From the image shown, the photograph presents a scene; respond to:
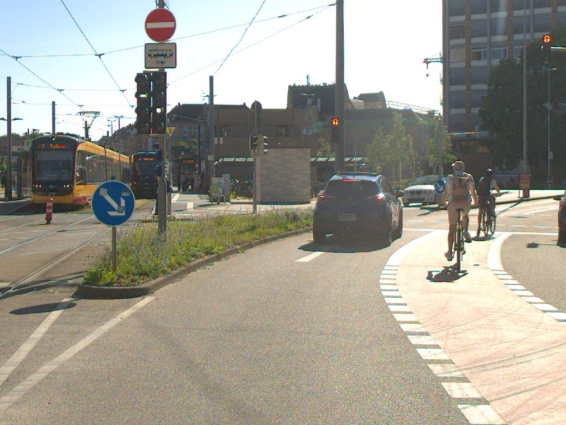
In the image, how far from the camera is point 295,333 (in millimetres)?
9092

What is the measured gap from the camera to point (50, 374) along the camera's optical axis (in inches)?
282

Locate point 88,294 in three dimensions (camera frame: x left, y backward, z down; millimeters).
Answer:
(2530, -11583, 1015)

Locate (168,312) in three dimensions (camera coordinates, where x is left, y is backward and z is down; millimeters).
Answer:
(1316, -10321, 1092)

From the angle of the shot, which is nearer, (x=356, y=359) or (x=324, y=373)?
(x=324, y=373)

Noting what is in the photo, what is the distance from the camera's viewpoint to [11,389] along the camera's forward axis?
656 cm

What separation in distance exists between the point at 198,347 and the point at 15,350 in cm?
164

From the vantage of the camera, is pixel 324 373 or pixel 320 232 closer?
pixel 324 373

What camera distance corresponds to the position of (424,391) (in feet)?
22.1

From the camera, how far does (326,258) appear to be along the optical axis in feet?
55.8

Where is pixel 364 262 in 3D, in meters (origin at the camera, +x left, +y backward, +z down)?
(-1.47, -16.39, 0.86)

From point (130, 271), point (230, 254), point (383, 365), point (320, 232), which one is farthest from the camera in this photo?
point (320, 232)

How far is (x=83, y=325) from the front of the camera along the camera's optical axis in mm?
9274

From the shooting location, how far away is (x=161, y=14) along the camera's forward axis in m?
16.2

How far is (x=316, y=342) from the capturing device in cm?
859

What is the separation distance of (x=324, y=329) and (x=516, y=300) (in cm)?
358

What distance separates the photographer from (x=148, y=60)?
53.5 ft

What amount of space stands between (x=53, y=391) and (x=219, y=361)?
153 centimetres

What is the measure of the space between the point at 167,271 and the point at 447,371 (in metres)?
6.35

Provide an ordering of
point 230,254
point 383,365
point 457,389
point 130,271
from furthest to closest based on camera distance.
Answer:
point 230,254 > point 130,271 > point 383,365 > point 457,389

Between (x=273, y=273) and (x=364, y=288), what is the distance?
2.09m

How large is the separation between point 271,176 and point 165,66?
31943mm

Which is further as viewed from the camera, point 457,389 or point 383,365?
point 383,365
